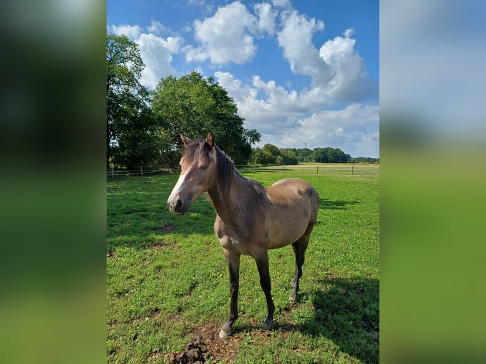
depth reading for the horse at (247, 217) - 2.37 m
